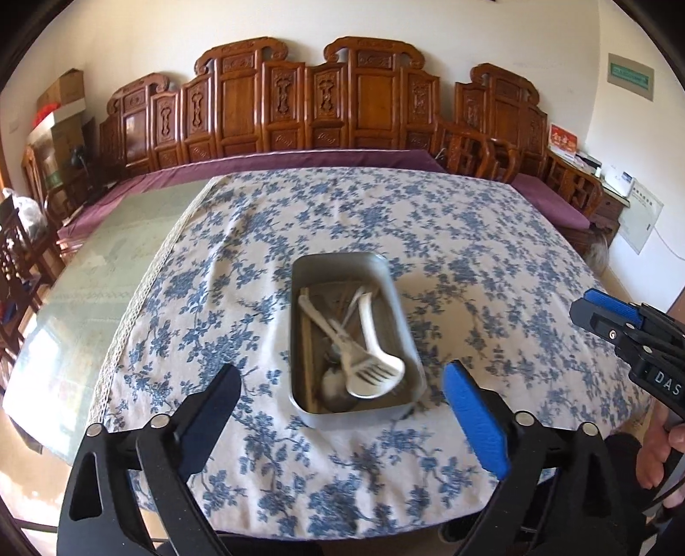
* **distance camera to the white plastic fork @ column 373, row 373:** 23.8 centimeters.
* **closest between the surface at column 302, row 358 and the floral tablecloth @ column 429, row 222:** The surface at column 302, row 358.
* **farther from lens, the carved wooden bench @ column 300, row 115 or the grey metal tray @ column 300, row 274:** The carved wooden bench.
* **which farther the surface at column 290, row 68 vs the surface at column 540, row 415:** The surface at column 290, row 68.
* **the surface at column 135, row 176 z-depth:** 118.8 centimeters.
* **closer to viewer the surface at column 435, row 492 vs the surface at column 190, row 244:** The surface at column 435, row 492.
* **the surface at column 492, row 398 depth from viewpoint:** 7.9 centimeters.
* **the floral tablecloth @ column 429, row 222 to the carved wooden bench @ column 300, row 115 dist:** 104.4 centimeters.
